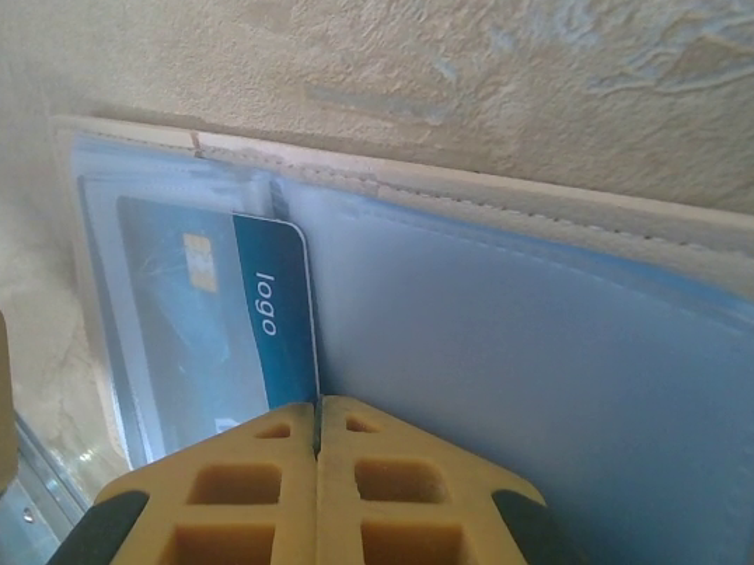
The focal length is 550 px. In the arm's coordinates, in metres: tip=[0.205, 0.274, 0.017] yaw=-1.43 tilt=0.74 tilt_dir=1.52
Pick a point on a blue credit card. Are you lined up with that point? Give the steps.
Blue credit card: at (223, 309)
Spot straight below the gripper: (330, 420)
Gap right in the picture ≈ -0.028 m
Gap up in the picture ≈ 0.012 m
Picture right, in the arm's axes = (cos(yaw), sin(yaw)) = (cos(-1.43), sin(-1.43)) = (0.140, -0.990)
Picture up, in the arm's axes = (-sin(yaw), cos(yaw)) = (0.990, 0.140)
Move = gap right · picture right + gap up · picture up = -0.028 · (0.140, -0.990) + 0.012 · (0.990, 0.140) = (0.008, 0.029) m
New position = tip + move = (0.205, 0.274) + (0.008, 0.029) = (0.213, 0.303) m
Distance to move = √(0.008² + 0.029²) = 0.030 m
Lined up (within 0.02 m)? 0.030 ≥ 0.02, so no
